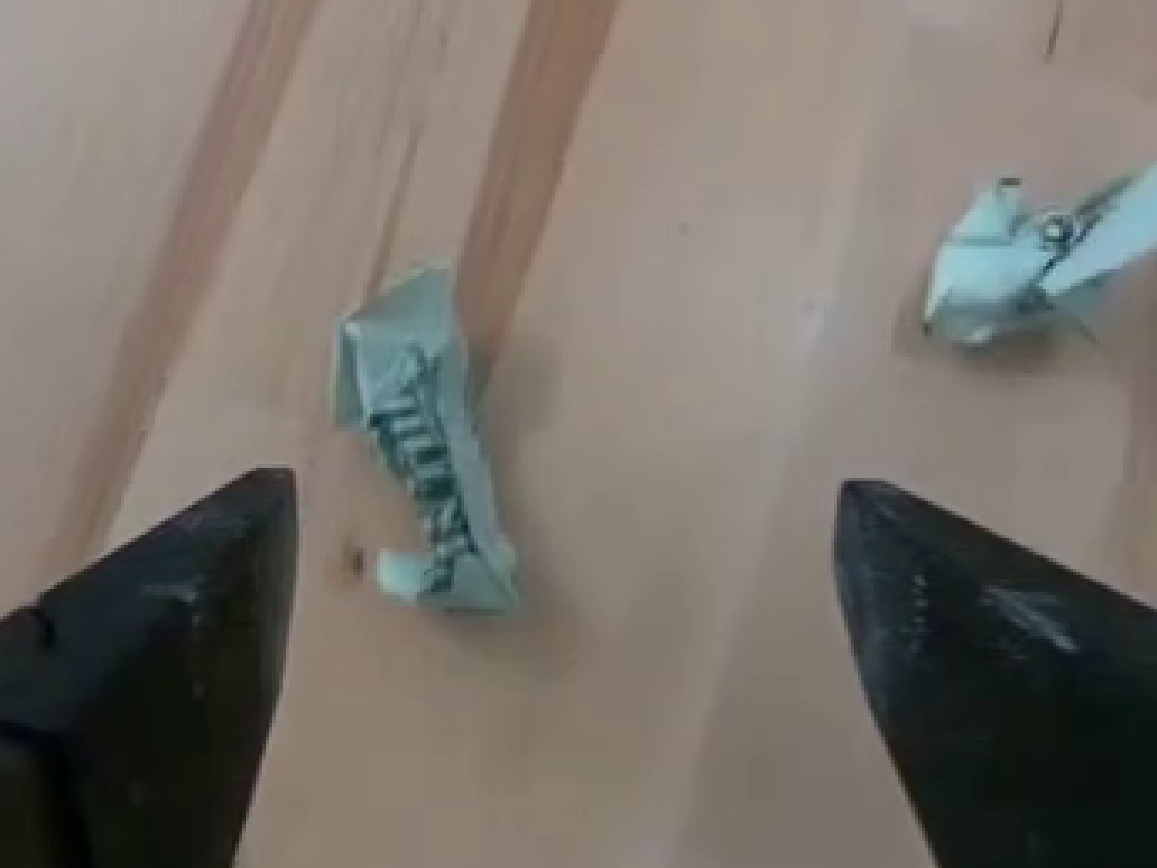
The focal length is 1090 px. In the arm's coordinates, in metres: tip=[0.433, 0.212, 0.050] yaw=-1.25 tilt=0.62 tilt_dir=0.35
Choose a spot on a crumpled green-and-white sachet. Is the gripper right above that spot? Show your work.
Crumpled green-and-white sachet: at (425, 445)
Where the gripper would land: (565, 570)
Error right in the image ≈ -0.019 m
Error up in the image ≈ 0.016 m
Image right, in the arm's axes = (cos(yaw), sin(yaw)) = (cos(-1.25), sin(-1.25)) = (0.315, -0.949)
Image up, in the arm's axes = (-sin(yaw), cos(yaw)) = (0.949, 0.315)
Move = error right × image right + error up × image up = -0.019 × (0.315, -0.949) + 0.016 × (0.949, 0.315) = (0.009, 0.023) m
Goal = tip + move = (0.433, 0.212) + (0.009, 0.023) = (0.442, 0.235) m
Length of the move = √(0.009² + 0.023²) = 0.025 m
Lined up (within 0.02 m)? 0.025 ≥ 0.02, so no
